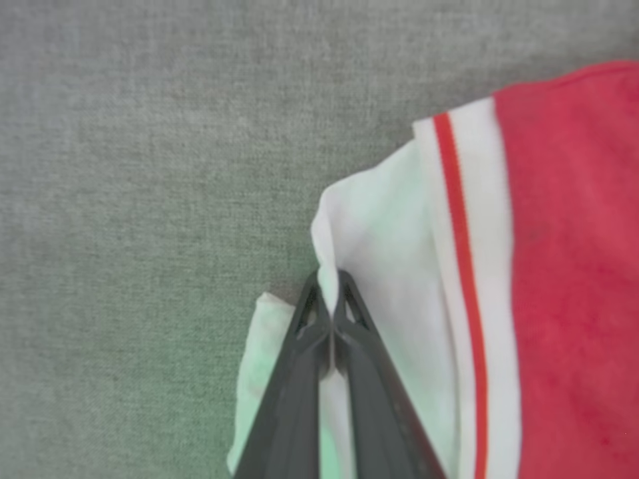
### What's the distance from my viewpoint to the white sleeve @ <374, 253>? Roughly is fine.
~10 centimeters

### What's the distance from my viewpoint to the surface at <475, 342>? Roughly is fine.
~9 centimeters

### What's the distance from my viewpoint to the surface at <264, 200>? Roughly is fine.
~10 centimeters

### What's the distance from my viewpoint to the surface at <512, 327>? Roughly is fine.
~9 centimeters

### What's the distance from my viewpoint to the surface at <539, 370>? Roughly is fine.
~9 centimeters

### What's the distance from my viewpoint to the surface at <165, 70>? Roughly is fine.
~10 centimeters

